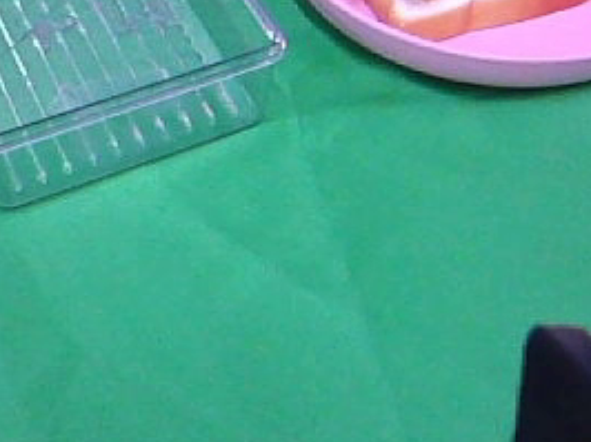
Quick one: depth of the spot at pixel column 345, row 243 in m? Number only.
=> 0.437
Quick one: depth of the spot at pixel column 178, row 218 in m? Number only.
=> 0.440
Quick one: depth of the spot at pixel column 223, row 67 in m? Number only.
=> 0.426
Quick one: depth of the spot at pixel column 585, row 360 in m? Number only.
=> 0.112
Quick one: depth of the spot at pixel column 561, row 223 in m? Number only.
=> 0.450
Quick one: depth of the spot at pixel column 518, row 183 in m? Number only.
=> 0.460
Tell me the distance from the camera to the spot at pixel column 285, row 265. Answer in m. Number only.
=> 0.430
